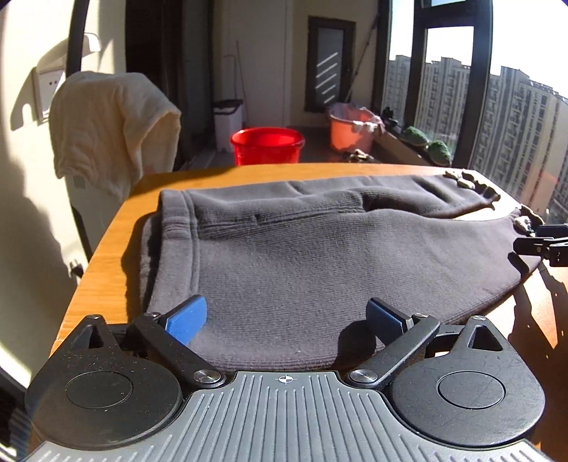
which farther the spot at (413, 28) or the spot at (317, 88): spot at (317, 88)
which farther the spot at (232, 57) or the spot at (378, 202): spot at (232, 57)
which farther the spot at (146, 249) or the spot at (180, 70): spot at (180, 70)
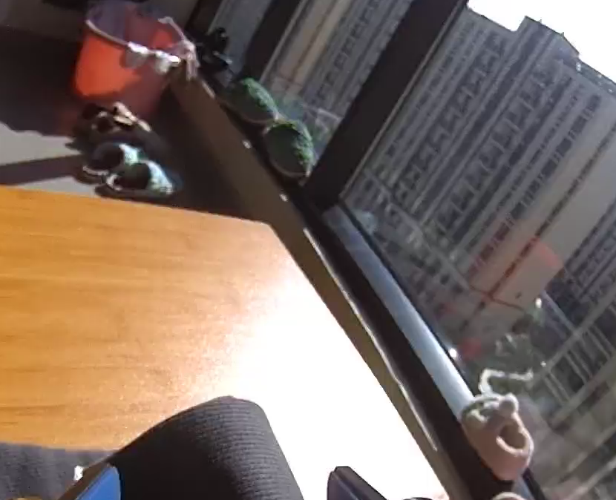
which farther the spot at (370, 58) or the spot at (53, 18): spot at (53, 18)
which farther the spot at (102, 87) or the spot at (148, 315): spot at (102, 87)
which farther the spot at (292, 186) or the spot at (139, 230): spot at (292, 186)
